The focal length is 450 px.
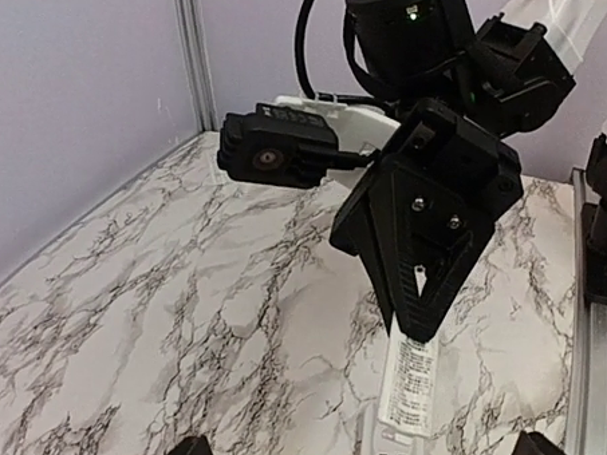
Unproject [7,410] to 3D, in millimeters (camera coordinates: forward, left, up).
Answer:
(385, 318, -189)

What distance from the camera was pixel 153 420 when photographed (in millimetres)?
372

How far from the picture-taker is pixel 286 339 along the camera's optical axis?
0.44 metres

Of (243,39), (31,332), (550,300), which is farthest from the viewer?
(243,39)

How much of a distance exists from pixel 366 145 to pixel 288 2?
2.002 ft

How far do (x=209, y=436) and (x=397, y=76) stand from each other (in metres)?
0.32

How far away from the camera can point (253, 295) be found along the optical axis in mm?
497

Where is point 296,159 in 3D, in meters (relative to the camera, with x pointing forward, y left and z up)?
(0.217, 0.003, 0.032)

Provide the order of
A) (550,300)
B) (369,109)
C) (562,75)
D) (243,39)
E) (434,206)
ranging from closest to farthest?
(434,206) < (369,109) < (562,75) < (550,300) < (243,39)

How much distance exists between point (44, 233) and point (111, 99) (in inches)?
10.03

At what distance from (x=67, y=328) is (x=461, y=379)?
435 mm

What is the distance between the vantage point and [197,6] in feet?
2.68

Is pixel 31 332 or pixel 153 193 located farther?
pixel 153 193

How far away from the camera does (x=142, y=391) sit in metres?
0.40

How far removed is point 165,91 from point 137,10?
17.2 cm

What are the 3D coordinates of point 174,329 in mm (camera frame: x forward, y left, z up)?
(463, 138, -108)

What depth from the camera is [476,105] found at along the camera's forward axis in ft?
0.93

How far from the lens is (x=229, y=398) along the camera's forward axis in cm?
38.7

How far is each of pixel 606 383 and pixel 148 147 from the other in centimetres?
81.1

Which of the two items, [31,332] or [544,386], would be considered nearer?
[544,386]

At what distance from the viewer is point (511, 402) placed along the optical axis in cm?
34.0

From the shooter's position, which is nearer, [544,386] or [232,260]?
[544,386]

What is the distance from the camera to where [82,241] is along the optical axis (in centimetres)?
62.6
